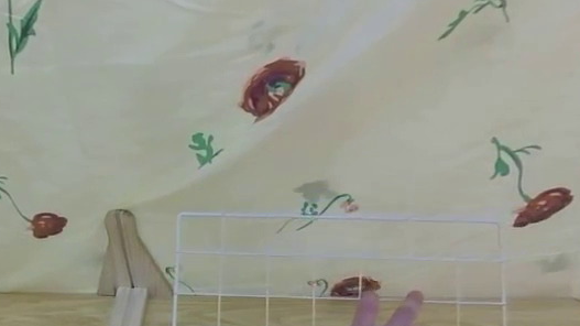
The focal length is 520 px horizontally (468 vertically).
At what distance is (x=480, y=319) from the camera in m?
0.759

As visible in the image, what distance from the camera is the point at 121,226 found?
0.675 meters

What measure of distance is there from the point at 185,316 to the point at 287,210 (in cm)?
25.6

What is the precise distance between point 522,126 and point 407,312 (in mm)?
241

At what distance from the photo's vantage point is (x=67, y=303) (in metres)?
0.752

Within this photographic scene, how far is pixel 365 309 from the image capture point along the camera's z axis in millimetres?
545

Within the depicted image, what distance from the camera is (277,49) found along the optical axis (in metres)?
0.536

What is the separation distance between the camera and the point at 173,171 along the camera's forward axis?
0.624 m

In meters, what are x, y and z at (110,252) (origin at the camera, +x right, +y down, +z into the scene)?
(-0.250, 0.136, 0.706)

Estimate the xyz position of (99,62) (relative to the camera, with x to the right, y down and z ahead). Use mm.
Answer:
(-185, -112, 514)

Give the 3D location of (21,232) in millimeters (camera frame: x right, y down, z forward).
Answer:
(-372, 100, 671)

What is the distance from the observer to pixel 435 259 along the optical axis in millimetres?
746

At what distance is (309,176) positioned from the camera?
63.2 cm

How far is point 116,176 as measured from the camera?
62.4 cm
